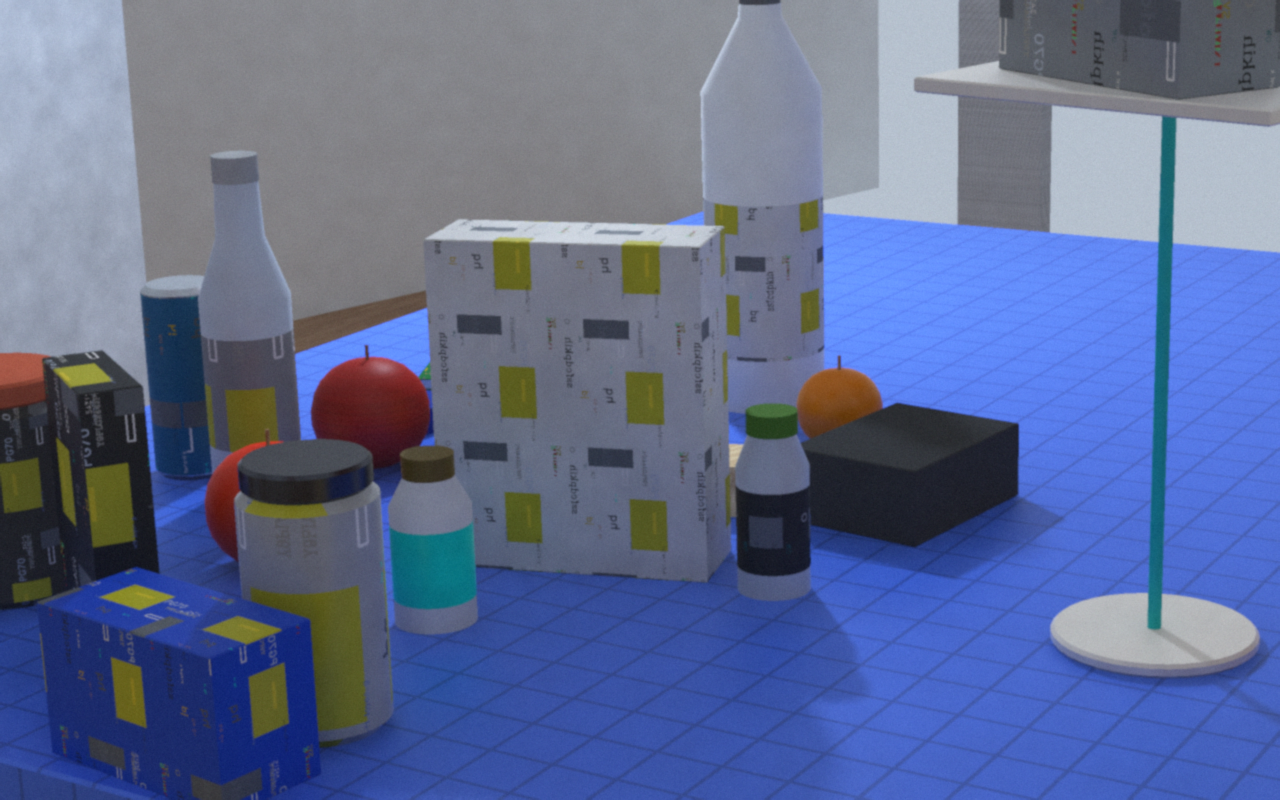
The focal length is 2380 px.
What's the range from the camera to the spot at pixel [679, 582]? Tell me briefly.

The spot at pixel [679, 582] sits about 140 centimetres away.

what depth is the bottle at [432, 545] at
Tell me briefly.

Depth: 132 centimetres.

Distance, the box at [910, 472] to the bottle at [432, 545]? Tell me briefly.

My estimate is 31 centimetres.

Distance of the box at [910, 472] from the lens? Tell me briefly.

Around 144 centimetres.

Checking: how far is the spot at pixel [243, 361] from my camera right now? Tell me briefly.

Maybe 153 centimetres.

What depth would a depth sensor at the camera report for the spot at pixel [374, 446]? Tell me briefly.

That's 161 centimetres.

